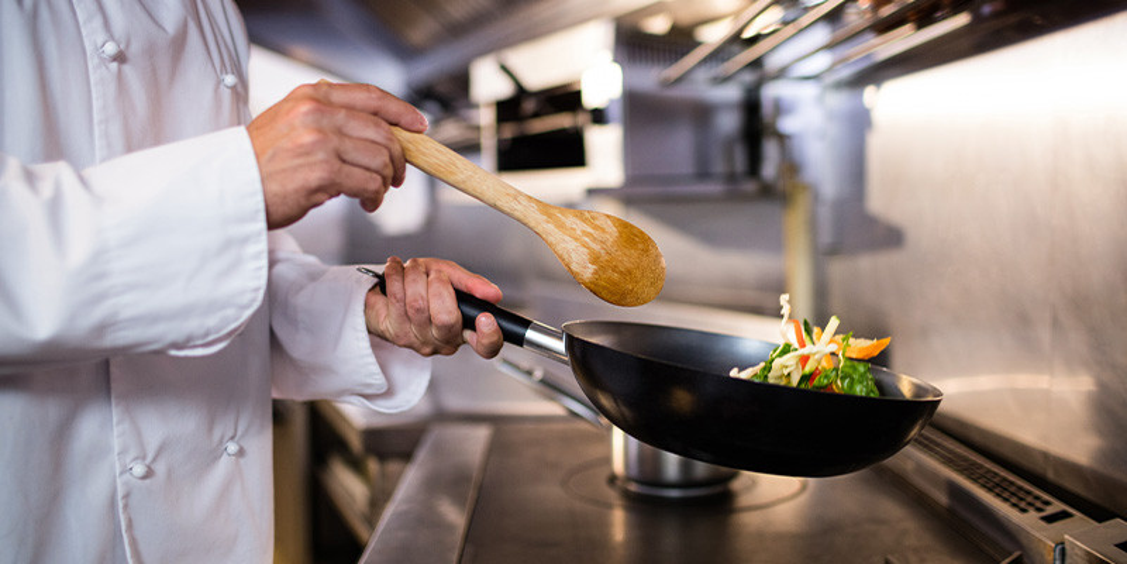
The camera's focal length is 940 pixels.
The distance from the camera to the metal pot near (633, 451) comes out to 974 millimetres.
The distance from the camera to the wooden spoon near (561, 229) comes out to 697 millimetres.
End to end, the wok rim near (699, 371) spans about 267 millimetres.
